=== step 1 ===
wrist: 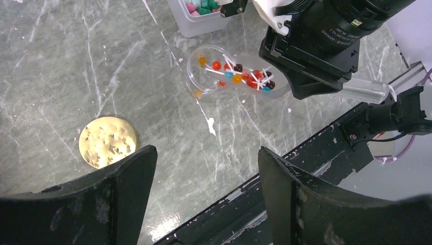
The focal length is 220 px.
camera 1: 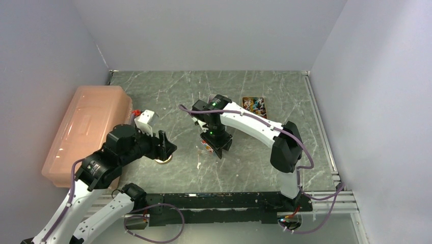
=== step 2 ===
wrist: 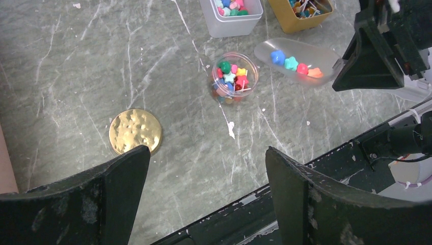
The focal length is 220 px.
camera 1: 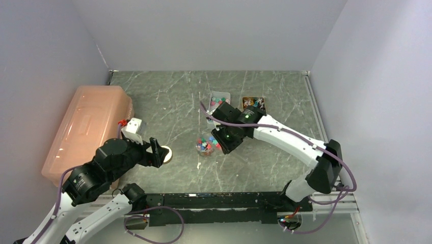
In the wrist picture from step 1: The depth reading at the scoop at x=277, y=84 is 31 centimeters.
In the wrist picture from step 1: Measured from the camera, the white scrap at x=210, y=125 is 40 centimeters away.
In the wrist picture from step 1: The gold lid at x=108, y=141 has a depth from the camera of 34 centimeters.
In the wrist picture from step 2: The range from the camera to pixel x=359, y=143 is 49 centimeters.
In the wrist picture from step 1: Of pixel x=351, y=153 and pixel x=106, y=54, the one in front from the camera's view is pixel x=106, y=54.
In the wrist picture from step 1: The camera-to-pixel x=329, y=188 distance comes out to 8 centimeters.
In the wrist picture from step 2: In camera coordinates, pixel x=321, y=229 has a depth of 7 centimeters.
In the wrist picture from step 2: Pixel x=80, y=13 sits 39 centimeters from the camera.
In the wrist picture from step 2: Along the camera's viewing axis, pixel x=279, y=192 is 12 centimeters out.
